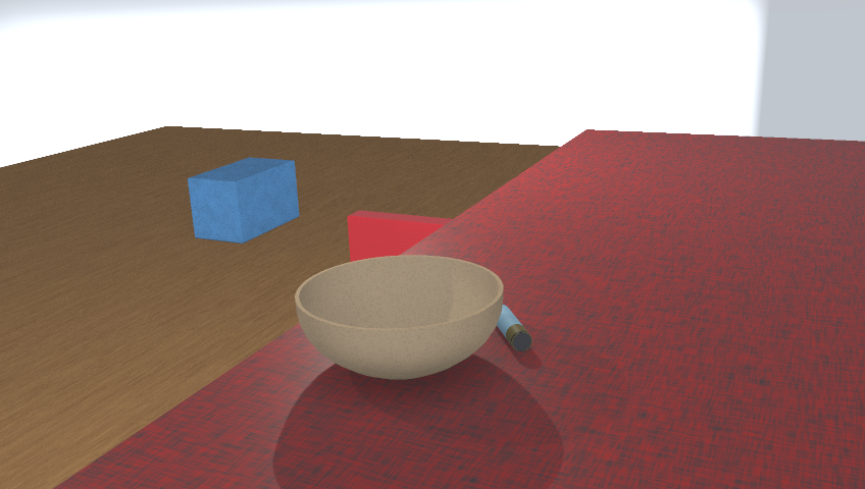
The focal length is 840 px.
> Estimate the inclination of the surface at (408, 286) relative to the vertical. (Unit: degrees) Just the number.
26
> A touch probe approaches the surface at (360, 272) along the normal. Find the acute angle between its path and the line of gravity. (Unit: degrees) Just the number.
84
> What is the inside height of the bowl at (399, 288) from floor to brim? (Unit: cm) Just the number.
5.8
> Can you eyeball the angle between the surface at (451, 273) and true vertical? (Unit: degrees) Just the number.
8
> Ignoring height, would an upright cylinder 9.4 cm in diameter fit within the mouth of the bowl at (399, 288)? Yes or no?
yes
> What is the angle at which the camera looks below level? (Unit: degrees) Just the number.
18
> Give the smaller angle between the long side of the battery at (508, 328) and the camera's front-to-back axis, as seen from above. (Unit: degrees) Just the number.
11
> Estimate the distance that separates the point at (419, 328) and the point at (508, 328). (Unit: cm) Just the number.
13.7
